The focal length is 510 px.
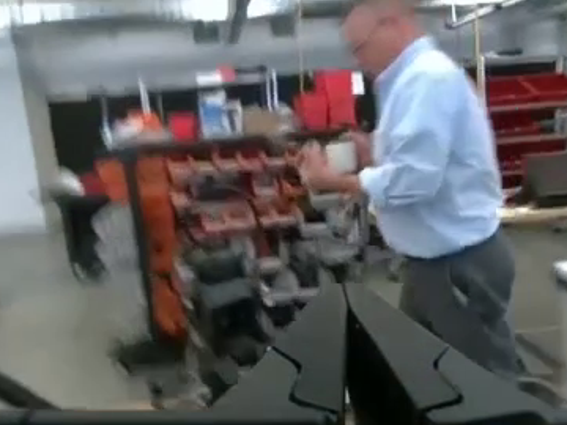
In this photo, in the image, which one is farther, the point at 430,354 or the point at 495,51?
the point at 495,51

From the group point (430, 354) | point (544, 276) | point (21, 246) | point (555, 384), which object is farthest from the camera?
point (21, 246)

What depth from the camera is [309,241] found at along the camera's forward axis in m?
2.438

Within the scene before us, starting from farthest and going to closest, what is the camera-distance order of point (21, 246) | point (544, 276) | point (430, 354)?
point (21, 246) > point (544, 276) > point (430, 354)

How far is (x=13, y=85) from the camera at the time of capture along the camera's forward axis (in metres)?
4.933

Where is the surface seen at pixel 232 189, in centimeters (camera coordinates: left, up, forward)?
(23.5, 10.5, 236.2)

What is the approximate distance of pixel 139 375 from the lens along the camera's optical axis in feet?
8.880

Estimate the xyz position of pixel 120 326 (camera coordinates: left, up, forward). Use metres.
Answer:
(0.965, -0.678, 3.013)

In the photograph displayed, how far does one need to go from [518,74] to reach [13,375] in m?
5.149

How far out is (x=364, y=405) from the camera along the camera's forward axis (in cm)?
8.4

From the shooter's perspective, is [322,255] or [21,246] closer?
[322,255]

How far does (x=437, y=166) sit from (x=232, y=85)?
12.703 ft

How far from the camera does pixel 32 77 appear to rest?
4.905 metres

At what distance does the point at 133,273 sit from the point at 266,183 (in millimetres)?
1001

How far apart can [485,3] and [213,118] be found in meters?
3.813

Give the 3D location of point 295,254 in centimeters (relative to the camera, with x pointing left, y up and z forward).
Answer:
(-5.8, -20.2, 245.0)

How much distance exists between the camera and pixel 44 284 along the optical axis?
452.1 centimetres

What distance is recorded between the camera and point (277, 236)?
2.414m

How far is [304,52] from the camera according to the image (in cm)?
488.3

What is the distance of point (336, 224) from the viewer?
238.2 cm

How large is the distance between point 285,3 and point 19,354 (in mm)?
3686

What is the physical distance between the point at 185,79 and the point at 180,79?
0.153 ft
